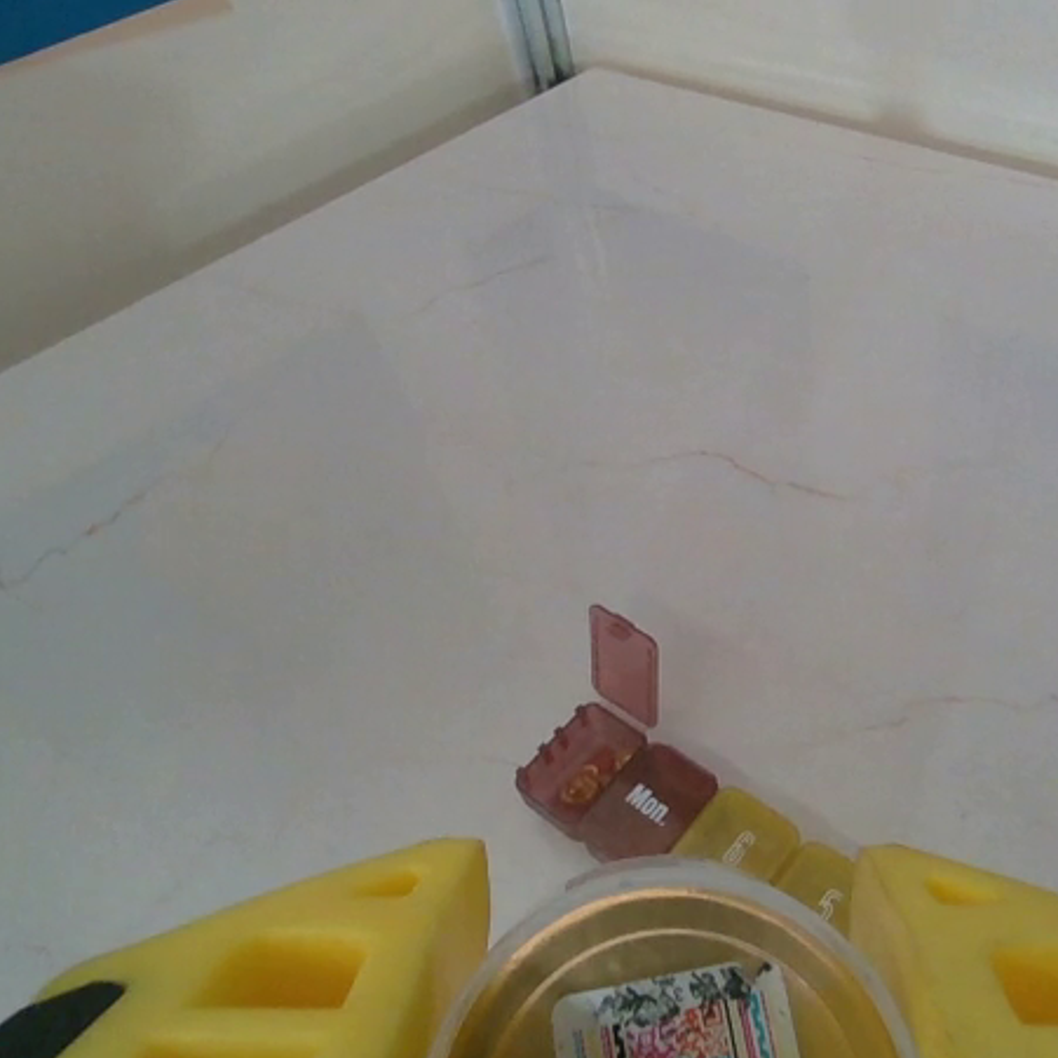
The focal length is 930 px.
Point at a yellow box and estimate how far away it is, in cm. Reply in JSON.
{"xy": [742, 833], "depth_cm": 26.3}
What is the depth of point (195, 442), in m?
0.476
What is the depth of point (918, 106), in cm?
58.2
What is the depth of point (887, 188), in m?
0.549
